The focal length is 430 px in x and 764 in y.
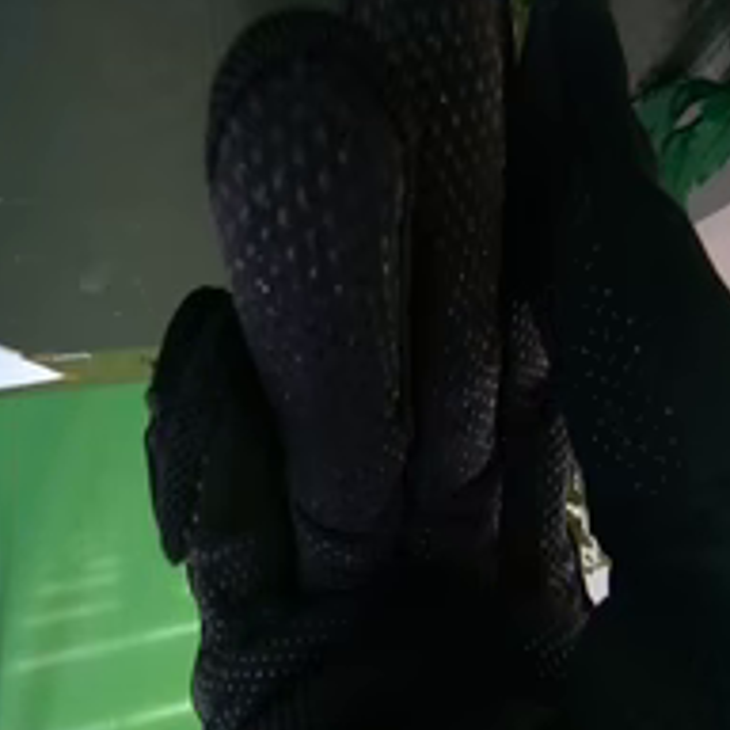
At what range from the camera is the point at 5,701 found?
45.16 inches

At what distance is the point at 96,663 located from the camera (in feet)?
3.875

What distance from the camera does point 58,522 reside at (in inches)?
46.78

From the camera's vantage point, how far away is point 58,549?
1184 mm

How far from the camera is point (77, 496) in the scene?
3.932 ft

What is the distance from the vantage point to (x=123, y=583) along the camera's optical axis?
47.23 inches

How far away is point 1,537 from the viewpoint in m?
1.169

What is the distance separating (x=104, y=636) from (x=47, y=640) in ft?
0.440

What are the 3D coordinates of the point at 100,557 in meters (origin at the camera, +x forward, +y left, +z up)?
(1.196, 0.708, -0.290)

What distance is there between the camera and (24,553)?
1173 mm

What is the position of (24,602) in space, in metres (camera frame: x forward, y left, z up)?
(1.166, 0.880, -0.346)

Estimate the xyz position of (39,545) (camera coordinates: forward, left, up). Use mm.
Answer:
(1179, 854, -267)

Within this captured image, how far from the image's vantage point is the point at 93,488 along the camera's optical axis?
120.4cm
